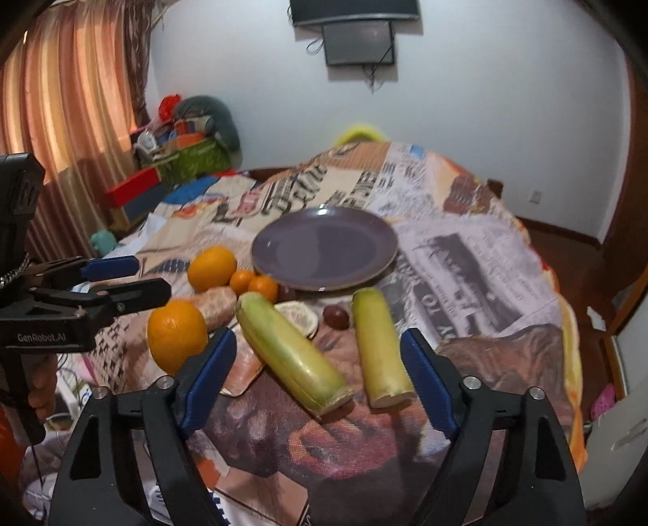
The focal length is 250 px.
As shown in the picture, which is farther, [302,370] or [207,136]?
[207,136]

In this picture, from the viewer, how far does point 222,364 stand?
93mm

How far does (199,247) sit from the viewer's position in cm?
35.7

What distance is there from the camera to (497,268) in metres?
0.291

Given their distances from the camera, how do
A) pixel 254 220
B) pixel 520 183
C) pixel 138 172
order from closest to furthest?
pixel 254 220 → pixel 138 172 → pixel 520 183

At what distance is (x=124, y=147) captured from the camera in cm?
127.2

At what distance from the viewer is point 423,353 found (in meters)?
0.091

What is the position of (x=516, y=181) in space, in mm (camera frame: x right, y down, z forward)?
(1311, -573, 1174)

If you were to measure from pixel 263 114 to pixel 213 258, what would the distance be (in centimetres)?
159.7

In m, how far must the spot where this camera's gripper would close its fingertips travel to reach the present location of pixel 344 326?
0.104

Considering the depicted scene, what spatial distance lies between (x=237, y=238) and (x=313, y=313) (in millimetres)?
210

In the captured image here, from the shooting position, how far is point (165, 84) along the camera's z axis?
138.9cm

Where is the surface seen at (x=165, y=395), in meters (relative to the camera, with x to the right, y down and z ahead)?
(-0.049, 0.041, 0.063)

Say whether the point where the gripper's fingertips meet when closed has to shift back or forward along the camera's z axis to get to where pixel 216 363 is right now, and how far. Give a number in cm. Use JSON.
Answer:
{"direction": "back", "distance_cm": 4.1}

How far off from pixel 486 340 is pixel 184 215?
58.0cm

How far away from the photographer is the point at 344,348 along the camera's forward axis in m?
0.210

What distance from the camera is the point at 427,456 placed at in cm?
12.3

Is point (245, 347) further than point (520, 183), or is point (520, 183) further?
point (520, 183)

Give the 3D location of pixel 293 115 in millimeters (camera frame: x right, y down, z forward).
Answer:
(-154, -994, 1413)

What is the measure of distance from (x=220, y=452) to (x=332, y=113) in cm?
163.3

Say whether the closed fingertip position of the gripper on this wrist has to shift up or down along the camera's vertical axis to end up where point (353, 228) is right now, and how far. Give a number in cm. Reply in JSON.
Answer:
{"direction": "up", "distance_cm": 9.6}

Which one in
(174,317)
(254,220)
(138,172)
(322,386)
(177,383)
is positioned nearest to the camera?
(177,383)

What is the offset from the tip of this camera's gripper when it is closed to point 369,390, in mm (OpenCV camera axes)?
(36, 51, 33)

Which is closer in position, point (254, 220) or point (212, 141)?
point (254, 220)

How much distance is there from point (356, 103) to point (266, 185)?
1.154m

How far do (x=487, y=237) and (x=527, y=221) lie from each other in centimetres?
156.9

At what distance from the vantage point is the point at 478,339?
0.208 meters
